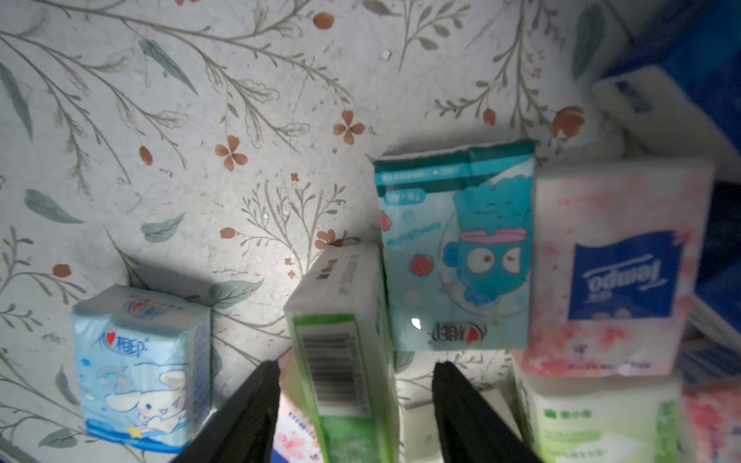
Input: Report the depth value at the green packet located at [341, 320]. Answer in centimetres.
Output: 7.6
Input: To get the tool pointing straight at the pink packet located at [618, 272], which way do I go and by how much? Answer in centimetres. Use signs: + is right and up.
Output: (8.9, 3.4)
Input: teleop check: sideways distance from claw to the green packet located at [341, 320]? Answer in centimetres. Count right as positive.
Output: -0.6
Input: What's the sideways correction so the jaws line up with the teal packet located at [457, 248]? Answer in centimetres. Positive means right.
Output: 3.5
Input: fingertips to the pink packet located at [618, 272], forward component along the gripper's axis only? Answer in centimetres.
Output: 1.2
